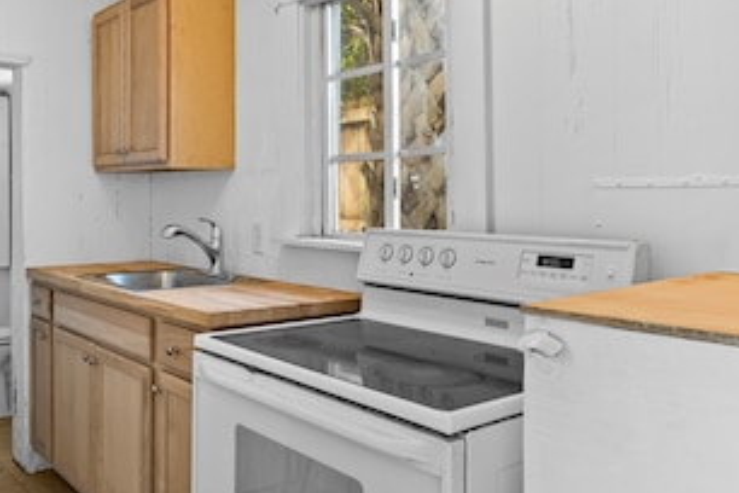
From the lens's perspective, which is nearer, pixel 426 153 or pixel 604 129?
pixel 604 129

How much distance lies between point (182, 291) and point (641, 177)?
4.80ft

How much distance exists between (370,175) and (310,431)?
1198 millimetres

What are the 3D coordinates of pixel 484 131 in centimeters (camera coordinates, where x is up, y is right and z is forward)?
(31, 29, 197)

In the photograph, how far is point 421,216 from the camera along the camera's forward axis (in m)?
2.26

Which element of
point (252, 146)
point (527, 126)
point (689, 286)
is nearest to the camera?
point (689, 286)

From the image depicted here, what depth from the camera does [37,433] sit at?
291 cm

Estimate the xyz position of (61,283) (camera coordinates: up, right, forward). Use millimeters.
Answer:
(-154, -1236, 2630)

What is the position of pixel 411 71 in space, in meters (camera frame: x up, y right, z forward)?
(0.56, 0.12, 2.28)

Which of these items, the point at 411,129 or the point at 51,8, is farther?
the point at 51,8

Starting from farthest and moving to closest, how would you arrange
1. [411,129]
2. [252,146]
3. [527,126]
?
[252,146] → [411,129] → [527,126]

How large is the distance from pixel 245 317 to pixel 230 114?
3.71 feet

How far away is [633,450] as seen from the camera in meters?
0.98

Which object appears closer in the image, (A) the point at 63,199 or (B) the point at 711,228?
(B) the point at 711,228

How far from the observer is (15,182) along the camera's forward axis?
2.98 m

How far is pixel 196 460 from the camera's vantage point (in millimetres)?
1704

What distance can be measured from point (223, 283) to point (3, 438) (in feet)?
5.65

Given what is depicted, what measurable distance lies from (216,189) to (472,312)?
1466 mm

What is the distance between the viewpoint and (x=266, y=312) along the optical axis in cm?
203

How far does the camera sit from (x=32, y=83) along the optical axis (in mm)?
2910

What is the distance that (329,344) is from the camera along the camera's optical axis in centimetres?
168

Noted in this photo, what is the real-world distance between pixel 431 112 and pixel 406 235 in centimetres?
44

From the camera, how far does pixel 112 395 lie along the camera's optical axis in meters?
2.31
